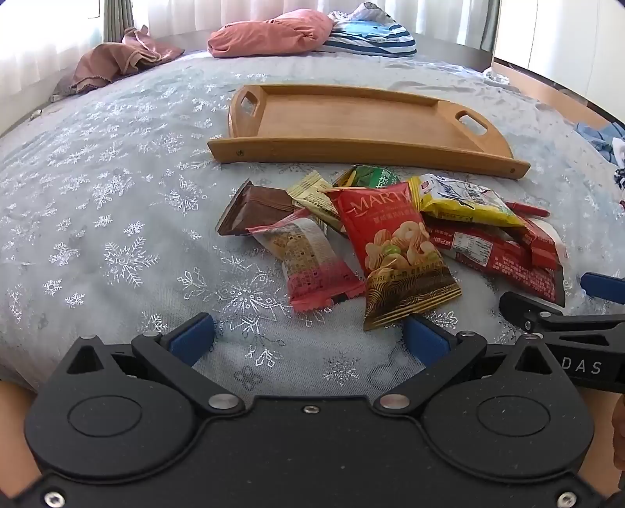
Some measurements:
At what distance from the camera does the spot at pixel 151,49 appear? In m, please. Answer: Somewhere near 1.072 m.
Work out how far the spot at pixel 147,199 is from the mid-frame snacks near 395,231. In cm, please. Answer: My estimate is 20.1 cm.
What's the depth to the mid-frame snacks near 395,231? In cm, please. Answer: Depth: 15.3 cm.
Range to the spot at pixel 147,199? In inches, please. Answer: 8.7 in or so.
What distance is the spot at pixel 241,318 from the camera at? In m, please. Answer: 0.150 m from the camera.
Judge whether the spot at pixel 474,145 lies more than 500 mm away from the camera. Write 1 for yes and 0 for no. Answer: 0
